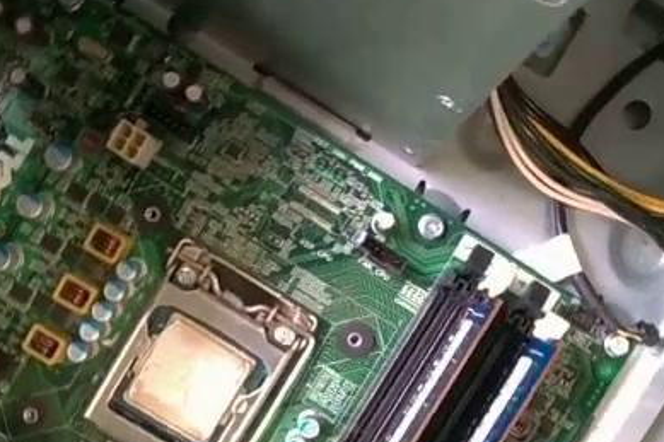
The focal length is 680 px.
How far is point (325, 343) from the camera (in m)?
0.216
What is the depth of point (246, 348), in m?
0.210
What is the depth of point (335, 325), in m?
0.216
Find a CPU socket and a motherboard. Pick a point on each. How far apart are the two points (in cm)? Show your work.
CPU socket: at (210, 364), depth ≈ 21.0 cm
Motherboard: at (130, 338), depth ≈ 21.0 cm
Gap in the image plane ≈ 2.6 cm
Depth gap = 21.0 - 21.0 = 0.0 cm
Distance = √(gap in the image plane² + depth gap²) = √(2.6² + 0.0²) = 2.6 cm
